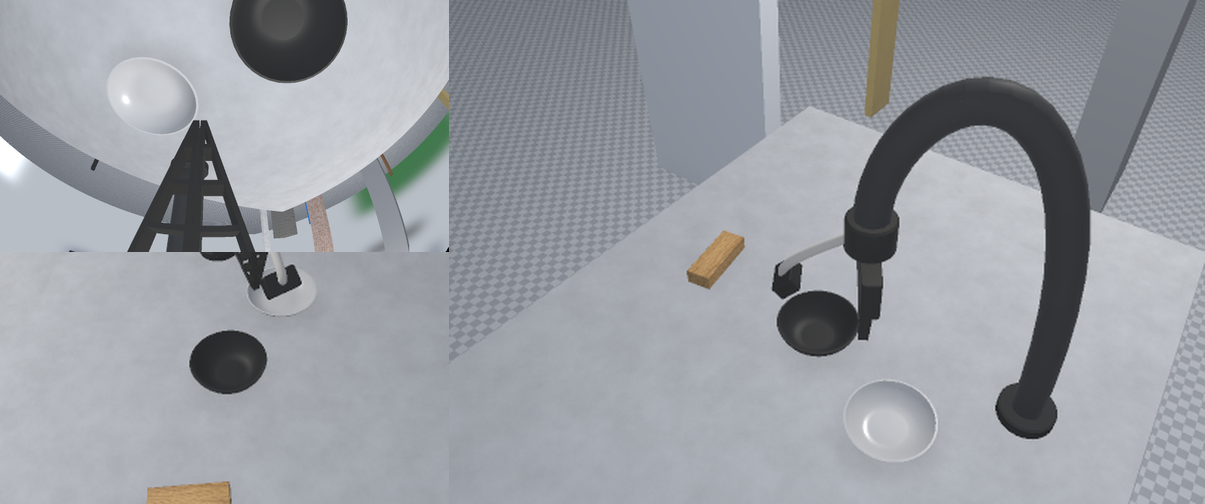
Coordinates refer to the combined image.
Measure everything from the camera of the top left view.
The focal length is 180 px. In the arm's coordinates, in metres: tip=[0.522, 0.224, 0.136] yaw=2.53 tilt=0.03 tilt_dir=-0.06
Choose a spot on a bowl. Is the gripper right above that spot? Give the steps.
Bowl: at (151, 95)
Where the gripper would land: (206, 63)
Offset right in the picture ≈ -0.087 m
Offset up in the picture ≈ -0.051 m
Picture right, in the arm's axes = (cos(yaw), sin(yaw)) = (cos(2.53), sin(2.53)) = (-0.819, 0.574)
Picture up, in the arm's axes = (-sin(yaw), cos(yaw)) = (-0.574, -0.819)
Move = offset right × picture right + offset up × picture up = -0.087 × (-0.819, 0.574) + (-0.051) × (-0.574, -0.819) = (0.101, -0.008) m
Goal = tip + move = (0.522, 0.224) + (0.101, -0.008) = (0.623, 0.216) m
Length of the move = √(0.101² + (-0.008)²) = 0.101 m
Lined up (within 0.02 m)? 0.101 ≥ 0.02, so no
